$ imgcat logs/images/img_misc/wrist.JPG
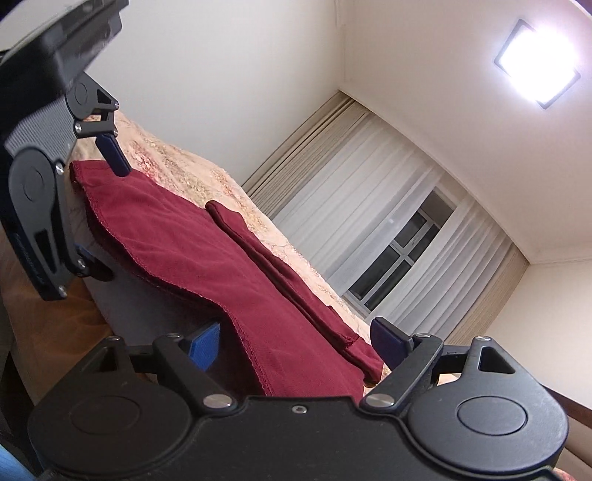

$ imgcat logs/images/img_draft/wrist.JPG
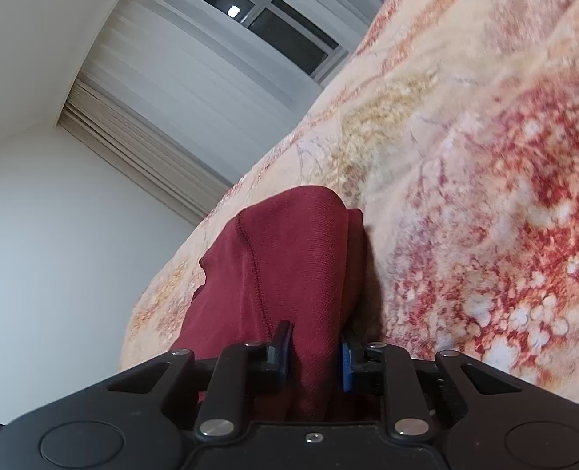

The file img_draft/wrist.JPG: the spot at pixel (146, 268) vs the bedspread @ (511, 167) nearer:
the bedspread @ (511, 167)
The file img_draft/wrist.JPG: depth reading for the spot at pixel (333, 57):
2.6 metres
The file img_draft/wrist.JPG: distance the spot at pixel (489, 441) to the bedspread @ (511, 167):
0.1 metres
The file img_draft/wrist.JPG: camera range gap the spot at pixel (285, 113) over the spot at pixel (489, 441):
2.5 metres
